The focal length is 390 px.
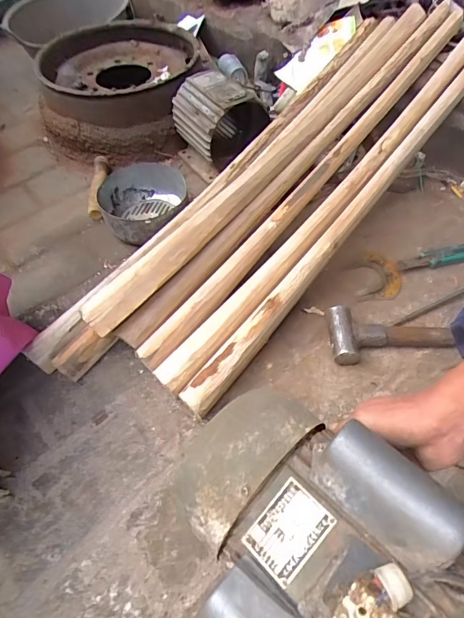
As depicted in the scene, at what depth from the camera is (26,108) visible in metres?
1.258

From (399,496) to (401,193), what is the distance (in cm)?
72.4

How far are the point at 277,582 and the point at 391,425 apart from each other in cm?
16.4

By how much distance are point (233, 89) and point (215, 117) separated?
3.49 inches

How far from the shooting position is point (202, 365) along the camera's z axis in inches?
23.28

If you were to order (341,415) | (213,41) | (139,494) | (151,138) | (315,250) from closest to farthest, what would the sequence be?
(139,494) → (341,415) → (315,250) → (151,138) → (213,41)

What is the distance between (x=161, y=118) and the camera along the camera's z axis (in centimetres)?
92.9

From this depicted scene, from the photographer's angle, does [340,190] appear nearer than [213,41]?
Yes

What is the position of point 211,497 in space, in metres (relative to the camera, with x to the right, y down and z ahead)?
(-0.019, 0.170, 0.356)

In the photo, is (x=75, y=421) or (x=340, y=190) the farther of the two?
(x=340, y=190)

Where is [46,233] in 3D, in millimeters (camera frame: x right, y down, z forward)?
(-405, -164, 858)

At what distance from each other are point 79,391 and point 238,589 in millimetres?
393

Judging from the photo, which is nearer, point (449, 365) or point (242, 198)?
point (449, 365)

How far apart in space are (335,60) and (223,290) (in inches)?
23.75

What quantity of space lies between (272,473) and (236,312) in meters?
0.309

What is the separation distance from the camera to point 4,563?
48.9 cm

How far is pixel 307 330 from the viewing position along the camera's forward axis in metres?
0.658

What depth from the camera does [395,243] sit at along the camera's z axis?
2.527ft

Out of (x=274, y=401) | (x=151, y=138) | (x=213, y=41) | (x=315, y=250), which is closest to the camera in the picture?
(x=274, y=401)

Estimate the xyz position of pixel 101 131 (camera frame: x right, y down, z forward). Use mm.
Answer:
(-309, -420, 932)

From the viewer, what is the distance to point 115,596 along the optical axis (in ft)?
1.518

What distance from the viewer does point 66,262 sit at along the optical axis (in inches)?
30.80

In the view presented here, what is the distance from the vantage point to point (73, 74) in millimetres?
1047
